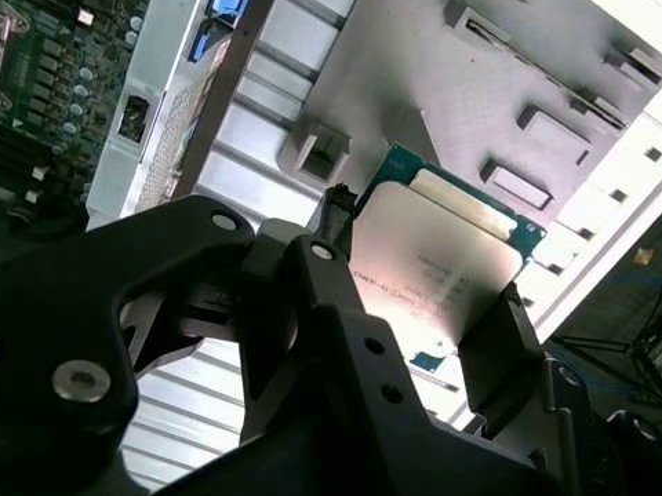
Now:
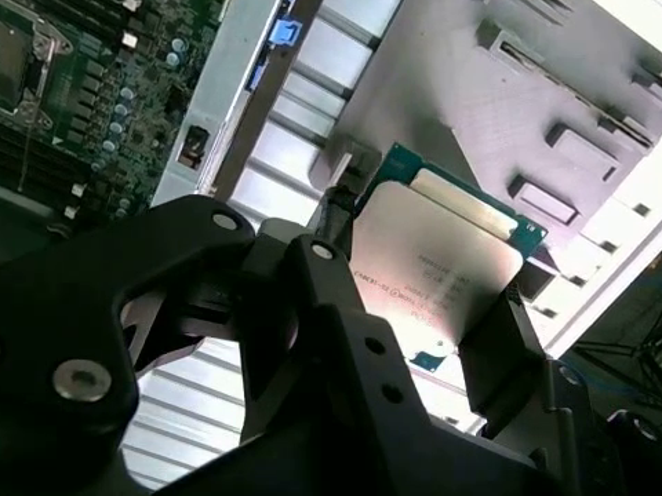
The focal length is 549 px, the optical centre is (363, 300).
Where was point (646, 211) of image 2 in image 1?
[622, 197]
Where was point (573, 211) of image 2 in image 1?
[546, 196]
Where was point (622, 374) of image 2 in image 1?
[615, 371]
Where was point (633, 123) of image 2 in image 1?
[605, 104]
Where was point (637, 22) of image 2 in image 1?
[608, 1]
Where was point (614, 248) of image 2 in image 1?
[591, 235]
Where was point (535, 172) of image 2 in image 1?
[508, 156]
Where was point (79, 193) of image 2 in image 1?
[40, 177]
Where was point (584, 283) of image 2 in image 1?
[561, 271]
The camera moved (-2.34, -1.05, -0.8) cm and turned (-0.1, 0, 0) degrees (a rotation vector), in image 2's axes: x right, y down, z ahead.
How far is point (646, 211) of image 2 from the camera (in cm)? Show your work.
In image 1: (622, 197)
Lens distortion: small
With the camera's turn undone = (622, 197) rotated by (0.1, 0, 0) degrees = (622, 196)
Disparity in x = 622 - 646 = -24 px
Pixels from centre = 622 - 363 = 259 px
Depth = (focal length · move right - pixels from centre · move ahead) / disparity = (549 · (-2.34) - 259 · (-0.8)) / (-24) = (-1284.66 - (-207.2)) / (-24) = -1077.46 / (-24) = 44.9 cm
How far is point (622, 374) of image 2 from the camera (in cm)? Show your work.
In image 1: (615, 371)
Lens distortion: small
With the camera's turn undone = (615, 371) rotated by (0.1, 0, 0) degrees = (615, 370)
Disparity in x = 615 - 622 = -7 px, too small to triangulate
Depth by eye ≈ 150.9 cm
